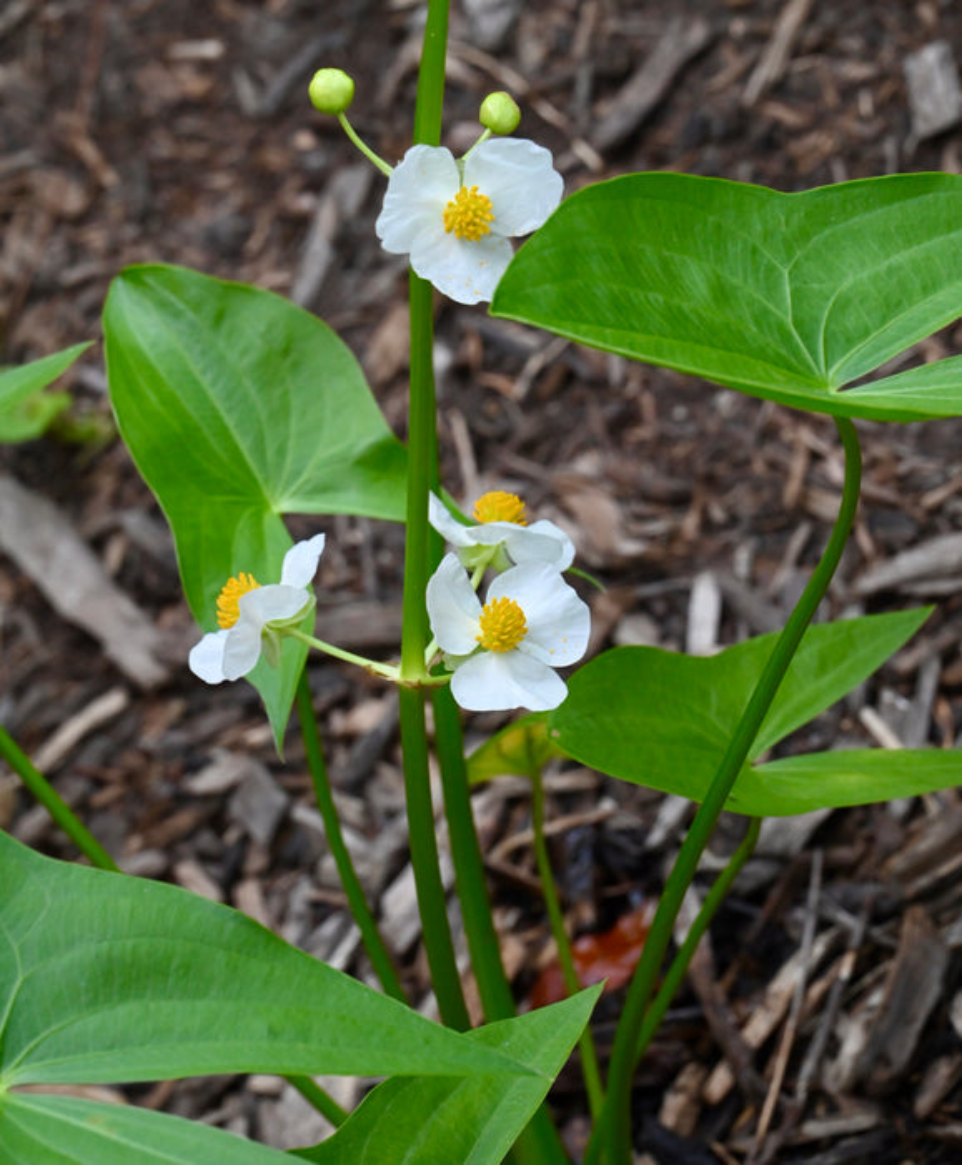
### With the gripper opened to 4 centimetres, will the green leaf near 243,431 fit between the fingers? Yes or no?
no

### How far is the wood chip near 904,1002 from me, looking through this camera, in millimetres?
444

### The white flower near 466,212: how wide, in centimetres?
3.2

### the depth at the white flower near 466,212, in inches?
12.9

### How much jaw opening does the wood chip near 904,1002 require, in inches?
0.5

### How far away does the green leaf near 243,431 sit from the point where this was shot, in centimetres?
42.0

